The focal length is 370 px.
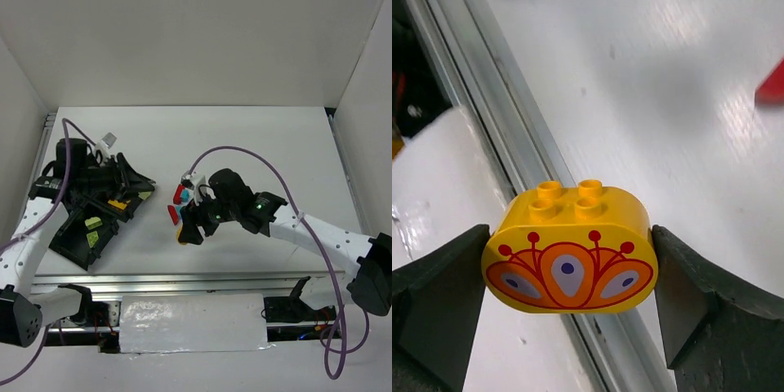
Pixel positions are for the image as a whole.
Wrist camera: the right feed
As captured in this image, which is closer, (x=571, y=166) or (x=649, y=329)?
(x=649, y=329)

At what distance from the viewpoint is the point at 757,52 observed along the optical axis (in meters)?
0.27

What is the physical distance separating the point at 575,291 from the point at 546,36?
0.27 meters

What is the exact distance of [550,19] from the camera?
1.095 ft

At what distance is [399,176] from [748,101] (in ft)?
1.17

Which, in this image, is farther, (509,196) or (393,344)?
(509,196)

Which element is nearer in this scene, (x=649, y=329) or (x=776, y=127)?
(x=776, y=127)

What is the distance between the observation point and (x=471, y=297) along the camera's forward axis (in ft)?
0.41

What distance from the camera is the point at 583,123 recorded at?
0.32 meters

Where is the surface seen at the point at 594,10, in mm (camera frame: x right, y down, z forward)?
(5, -161, 317)

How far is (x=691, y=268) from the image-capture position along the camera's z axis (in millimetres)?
99

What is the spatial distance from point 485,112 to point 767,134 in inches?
10.32

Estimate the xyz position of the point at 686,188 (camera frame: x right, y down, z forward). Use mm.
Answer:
(77, -6, 291)

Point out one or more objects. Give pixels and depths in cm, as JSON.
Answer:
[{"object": "rounded orange-yellow printed brick", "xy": [571, 260], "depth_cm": 12.6}, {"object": "metal rail", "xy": [499, 142], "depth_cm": 37.1}]

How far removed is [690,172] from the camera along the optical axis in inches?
11.38

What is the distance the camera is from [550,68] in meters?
0.34

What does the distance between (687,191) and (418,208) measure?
28.3 centimetres

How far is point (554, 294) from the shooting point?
0.13 m
